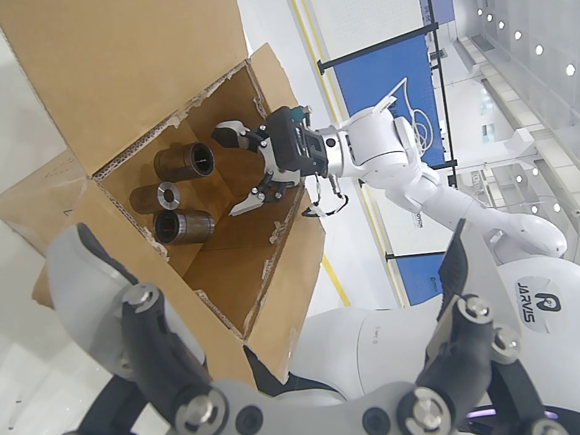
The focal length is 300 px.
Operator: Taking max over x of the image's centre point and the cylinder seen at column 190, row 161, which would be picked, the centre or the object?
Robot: the centre
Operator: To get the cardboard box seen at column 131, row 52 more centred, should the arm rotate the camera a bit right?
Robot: no
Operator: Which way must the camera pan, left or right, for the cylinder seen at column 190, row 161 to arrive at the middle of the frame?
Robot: left
